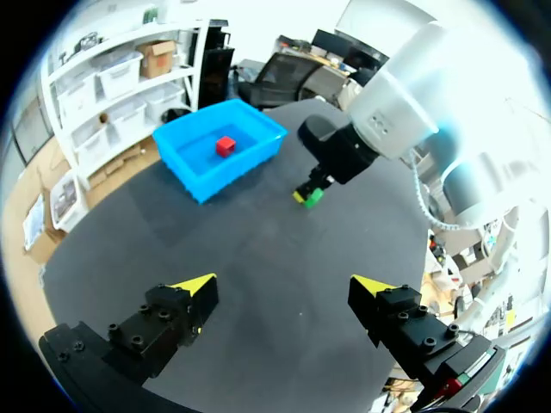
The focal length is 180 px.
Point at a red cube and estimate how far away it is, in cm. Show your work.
Position in the image: (225, 145)
Edge pixels: (217, 154), (233, 138)
Span in pixels = sqrt((233 - 217)**2 + (154 - 138)**2) = 23 px
Actual span ~ 4.5 cm
Depth = focal length * actual span / span in pixels = 180 * 4.5 / 23 = 35.2 cm
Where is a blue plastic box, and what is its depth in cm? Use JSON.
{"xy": [224, 176], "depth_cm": 29.5}
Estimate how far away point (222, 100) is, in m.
1.578
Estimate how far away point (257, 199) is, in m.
0.336
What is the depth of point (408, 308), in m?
0.066
